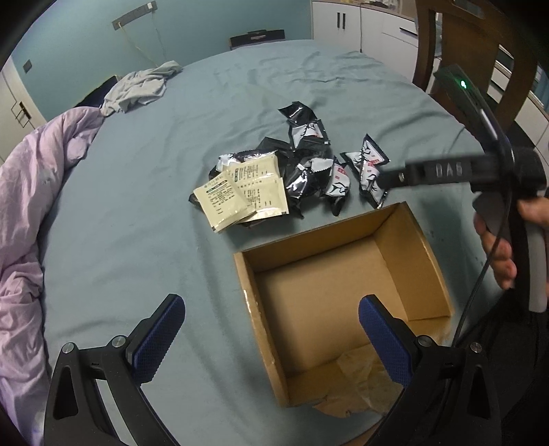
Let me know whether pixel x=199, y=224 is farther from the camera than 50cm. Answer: no
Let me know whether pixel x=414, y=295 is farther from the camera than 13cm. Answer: yes
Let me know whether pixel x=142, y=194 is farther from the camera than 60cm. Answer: no
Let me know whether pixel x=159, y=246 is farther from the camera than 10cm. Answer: yes
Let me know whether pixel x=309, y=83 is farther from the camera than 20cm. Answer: yes
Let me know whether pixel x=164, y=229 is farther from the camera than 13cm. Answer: yes
